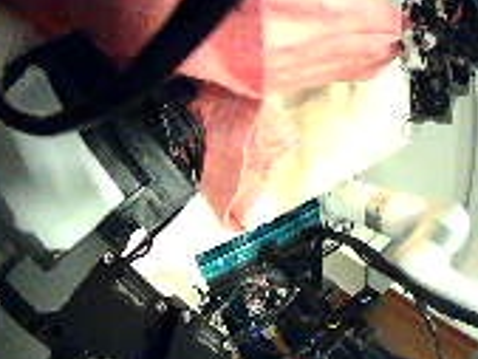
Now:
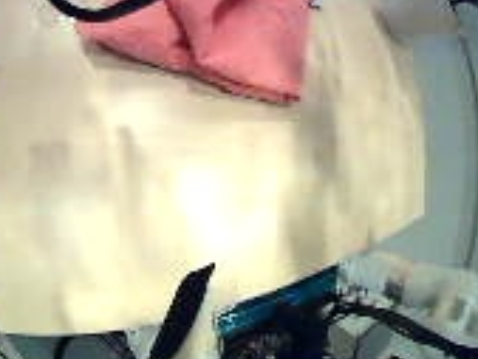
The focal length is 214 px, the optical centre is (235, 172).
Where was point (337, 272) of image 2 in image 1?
[319, 205]
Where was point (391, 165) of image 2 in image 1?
[362, 94]
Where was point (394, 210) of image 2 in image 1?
[372, 140]
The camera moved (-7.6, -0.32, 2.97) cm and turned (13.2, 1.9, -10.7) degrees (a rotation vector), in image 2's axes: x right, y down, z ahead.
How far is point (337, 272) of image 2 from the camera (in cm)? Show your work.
Match in image 1: (319, 205)
Lens distortion: too large to triangulate
Depth ≈ 44.7 cm
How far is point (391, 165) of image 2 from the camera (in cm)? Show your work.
Match in image 1: (362, 94)
Lens distortion: too large to triangulate
Depth ≈ 45.3 cm
